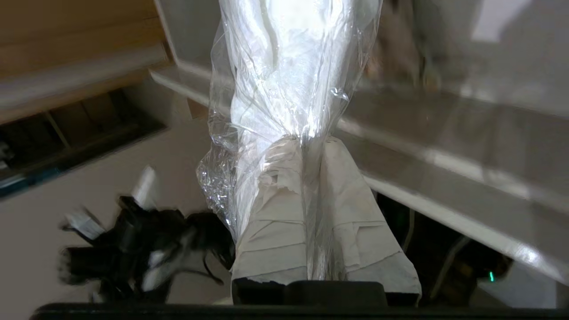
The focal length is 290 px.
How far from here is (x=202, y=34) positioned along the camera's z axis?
682 millimetres

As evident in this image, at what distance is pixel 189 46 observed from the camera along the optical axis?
0.672 metres

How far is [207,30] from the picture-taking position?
688 mm
